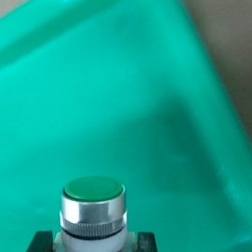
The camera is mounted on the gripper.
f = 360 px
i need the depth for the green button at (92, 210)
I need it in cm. 14.3 cm
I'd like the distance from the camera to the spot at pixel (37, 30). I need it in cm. 20.8 cm
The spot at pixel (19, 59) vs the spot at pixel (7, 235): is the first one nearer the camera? yes
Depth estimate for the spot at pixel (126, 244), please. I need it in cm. 15.8 cm
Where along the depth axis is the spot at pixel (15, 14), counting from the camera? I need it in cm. 20.1 cm
